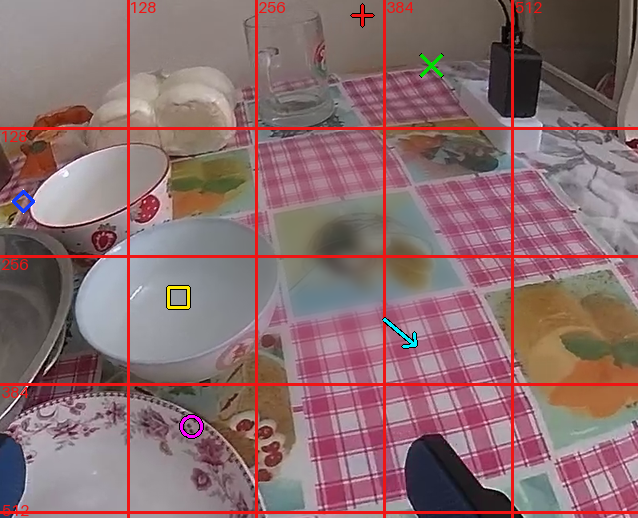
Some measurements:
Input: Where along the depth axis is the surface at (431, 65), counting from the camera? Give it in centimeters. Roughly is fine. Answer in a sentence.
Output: It's roughly 62 cm from the lens.
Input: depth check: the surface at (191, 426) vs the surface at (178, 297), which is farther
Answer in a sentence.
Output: The surface at (178, 297) is farther.
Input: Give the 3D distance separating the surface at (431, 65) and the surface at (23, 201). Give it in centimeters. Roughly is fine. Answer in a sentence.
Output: It's about 54 cm.
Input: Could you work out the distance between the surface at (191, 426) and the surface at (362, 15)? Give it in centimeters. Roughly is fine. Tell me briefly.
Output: 61 cm
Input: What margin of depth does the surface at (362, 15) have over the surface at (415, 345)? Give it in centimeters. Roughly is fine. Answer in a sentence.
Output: That's about 35 cm.
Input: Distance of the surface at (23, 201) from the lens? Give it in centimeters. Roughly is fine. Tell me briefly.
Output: Estimated at 45 cm.
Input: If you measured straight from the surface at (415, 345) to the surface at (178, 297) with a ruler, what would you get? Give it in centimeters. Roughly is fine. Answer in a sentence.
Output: They're about 14 cm apart.
